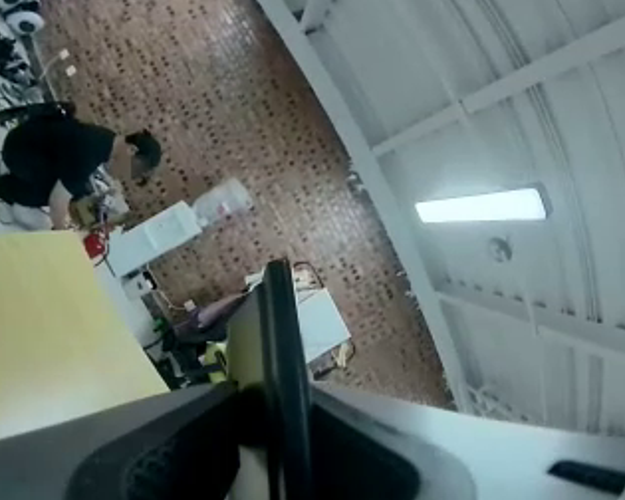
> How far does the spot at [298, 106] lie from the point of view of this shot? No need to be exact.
280 centimeters
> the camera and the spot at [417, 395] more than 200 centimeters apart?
Yes
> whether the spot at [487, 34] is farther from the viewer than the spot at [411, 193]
No
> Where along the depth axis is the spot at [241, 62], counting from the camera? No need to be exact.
261 centimeters
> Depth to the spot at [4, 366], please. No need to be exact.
28 centimeters
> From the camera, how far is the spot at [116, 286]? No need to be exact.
213 centimeters
